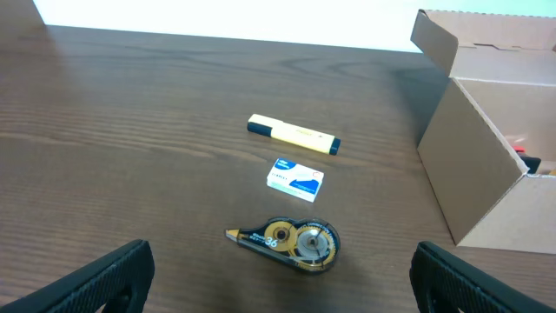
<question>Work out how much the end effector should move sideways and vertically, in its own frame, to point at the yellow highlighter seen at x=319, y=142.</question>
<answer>right by 4.6 cm; down by 6.0 cm</answer>
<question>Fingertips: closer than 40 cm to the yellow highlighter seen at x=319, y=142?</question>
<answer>yes</answer>
